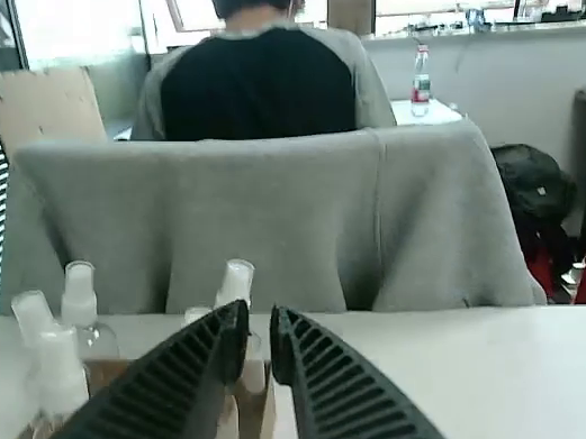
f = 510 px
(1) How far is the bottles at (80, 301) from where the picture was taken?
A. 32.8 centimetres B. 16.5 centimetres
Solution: A
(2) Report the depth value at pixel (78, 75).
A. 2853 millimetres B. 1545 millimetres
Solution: B
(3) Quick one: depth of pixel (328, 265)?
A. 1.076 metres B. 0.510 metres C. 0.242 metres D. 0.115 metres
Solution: B
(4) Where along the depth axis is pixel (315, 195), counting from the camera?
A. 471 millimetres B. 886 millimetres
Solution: A
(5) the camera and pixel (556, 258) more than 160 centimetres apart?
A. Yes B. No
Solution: A
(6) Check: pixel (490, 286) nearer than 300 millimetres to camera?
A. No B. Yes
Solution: A
